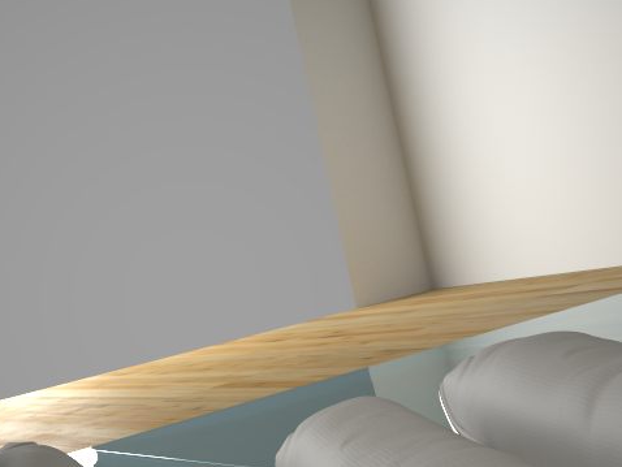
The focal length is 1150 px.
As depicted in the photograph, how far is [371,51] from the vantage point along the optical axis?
7.88 metres

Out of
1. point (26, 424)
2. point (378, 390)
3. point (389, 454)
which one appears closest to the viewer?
point (389, 454)

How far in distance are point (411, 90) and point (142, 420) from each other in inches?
166

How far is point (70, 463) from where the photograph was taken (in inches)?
35.1

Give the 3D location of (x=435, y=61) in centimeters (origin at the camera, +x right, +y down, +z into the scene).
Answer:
(79, -110, 752)

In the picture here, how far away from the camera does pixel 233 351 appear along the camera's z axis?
6187mm

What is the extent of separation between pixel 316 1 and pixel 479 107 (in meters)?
1.31

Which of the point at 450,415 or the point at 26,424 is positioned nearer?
the point at 450,415

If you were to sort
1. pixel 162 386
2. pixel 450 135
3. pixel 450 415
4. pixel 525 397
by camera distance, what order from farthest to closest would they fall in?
pixel 450 135 > pixel 162 386 > pixel 450 415 > pixel 525 397

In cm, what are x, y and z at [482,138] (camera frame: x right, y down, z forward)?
(105, -59, 730)

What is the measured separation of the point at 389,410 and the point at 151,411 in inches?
138

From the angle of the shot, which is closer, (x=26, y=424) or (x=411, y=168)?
(x=26, y=424)

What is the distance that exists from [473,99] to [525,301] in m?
2.01

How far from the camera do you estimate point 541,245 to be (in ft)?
23.2

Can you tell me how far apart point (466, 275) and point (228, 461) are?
487 centimetres

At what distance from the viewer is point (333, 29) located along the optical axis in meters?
7.73

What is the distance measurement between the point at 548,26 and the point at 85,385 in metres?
3.29

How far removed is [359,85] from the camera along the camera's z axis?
7.79 metres

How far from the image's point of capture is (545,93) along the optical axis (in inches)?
269

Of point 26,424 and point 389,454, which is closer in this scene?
point 389,454

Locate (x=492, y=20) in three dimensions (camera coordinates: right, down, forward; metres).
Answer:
(1.08, -1.28, 7.06)

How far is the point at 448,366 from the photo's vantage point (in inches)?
153

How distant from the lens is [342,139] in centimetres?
766
